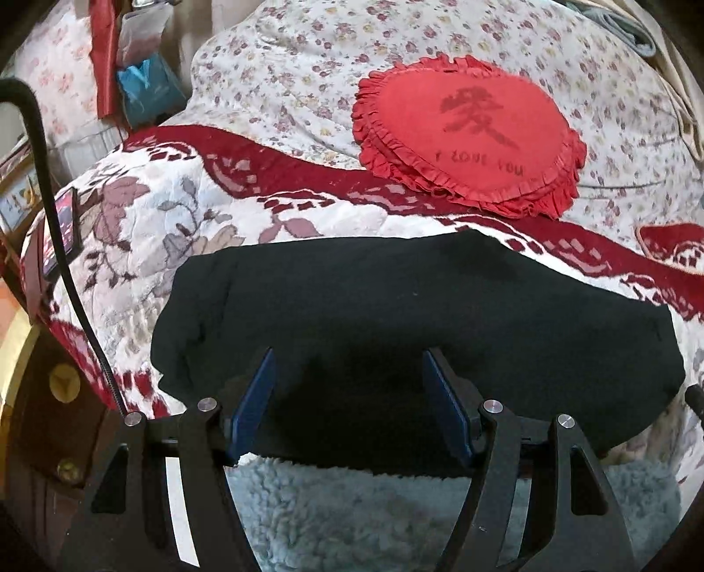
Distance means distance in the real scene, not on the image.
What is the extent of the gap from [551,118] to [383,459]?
549 millimetres

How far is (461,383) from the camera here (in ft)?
0.286

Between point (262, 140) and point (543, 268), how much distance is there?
0.535 m

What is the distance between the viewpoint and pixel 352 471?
0.480 feet

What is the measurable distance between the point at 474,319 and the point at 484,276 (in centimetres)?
4.5

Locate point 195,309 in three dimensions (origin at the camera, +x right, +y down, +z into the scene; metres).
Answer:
(-0.131, 0.018, 0.207)

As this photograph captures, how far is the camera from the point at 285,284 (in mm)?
213

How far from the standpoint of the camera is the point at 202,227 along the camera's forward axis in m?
0.339

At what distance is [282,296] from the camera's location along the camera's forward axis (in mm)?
207

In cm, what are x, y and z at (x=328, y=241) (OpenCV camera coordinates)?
(-1.8, -4.1, 23.6)

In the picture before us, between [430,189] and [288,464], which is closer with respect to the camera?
[288,464]

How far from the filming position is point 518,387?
16.3cm

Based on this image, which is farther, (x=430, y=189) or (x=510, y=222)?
(x=430, y=189)

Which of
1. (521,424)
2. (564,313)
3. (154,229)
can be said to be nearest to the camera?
(521,424)

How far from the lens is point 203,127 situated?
420 mm

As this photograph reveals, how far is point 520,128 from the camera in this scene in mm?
309

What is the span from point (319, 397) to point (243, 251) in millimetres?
145

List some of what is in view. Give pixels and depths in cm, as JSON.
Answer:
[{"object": "black pants", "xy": [396, 335], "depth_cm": 18.9}, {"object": "red heart cushion", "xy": [467, 137], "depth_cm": 32.1}]
